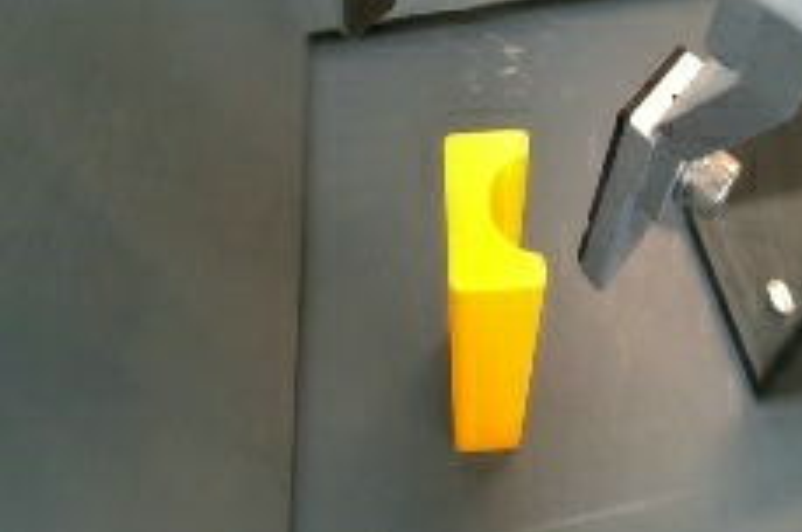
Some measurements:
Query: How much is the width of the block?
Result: approximately 3 cm
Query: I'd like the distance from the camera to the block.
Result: approximately 16 cm
